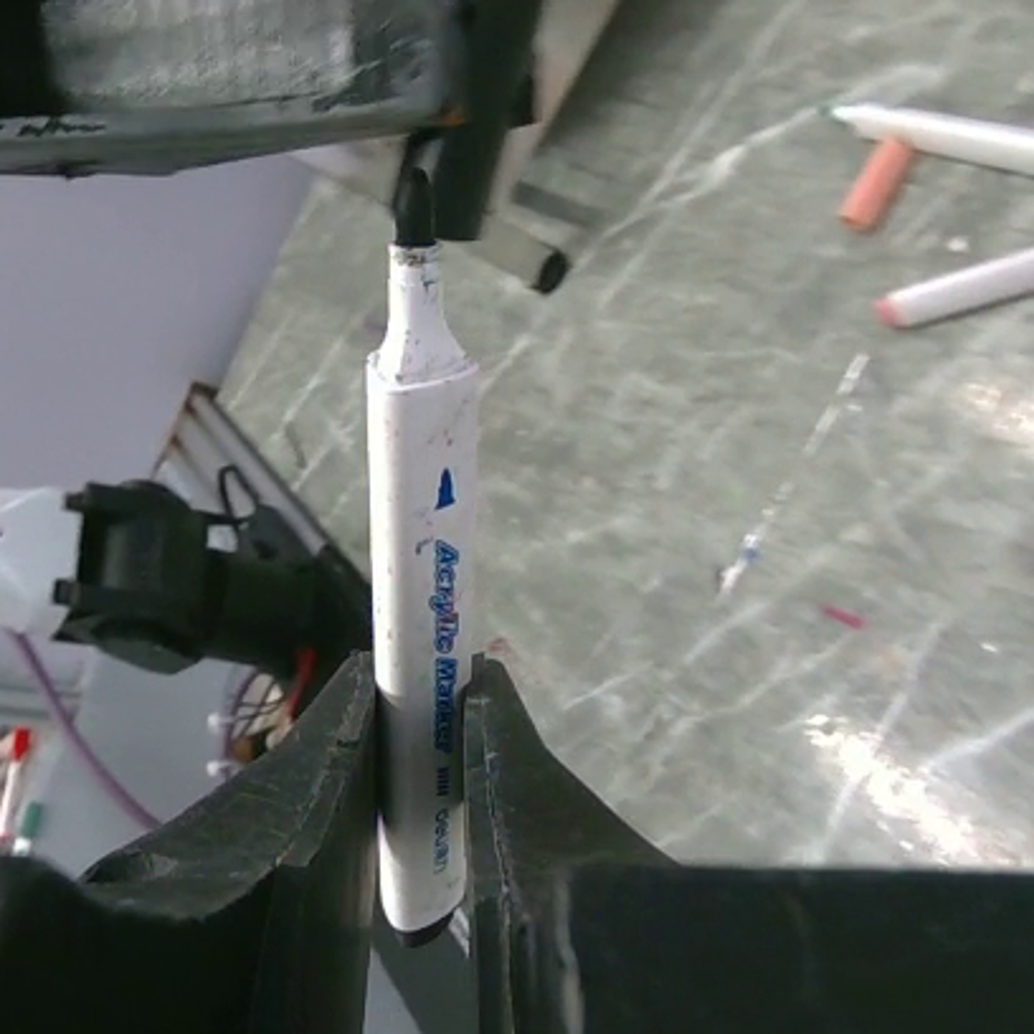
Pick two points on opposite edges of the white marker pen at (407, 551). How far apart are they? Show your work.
Actual span ~ 1.2 cm
Opposite edges: (371, 551), (472, 551)
Span in the image = 472 - 371 = 101 px
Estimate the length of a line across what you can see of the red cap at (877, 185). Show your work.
Actual span ~ 3.4 cm
Opposite edges: (851, 230), (902, 142)
Span in the image = sqrt((902 - 851)**2 + (230 - 142)**2) = 102 px
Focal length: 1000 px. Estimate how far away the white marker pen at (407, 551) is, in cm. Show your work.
Distance = focal length * actual span / span in the image = 1000 * 1.2 / 101 = 11.9 cm
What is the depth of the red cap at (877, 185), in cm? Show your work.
Distance = focal length * actual span / span in the image = 1000 * 3.4 / 102 = 33.3 cm
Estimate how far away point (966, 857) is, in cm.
28.6
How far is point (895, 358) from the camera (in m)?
0.34
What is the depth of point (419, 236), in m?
0.10
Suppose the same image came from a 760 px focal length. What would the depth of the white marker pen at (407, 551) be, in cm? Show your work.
Distance = focal length * actual span / span in the image = 760 * 1.2 / 101 = 9.0 cm
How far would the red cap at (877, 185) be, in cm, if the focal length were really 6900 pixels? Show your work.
Distance = focal length * actual span / span in the image = 6900 * 3.4 / 102 = 230.0 cm
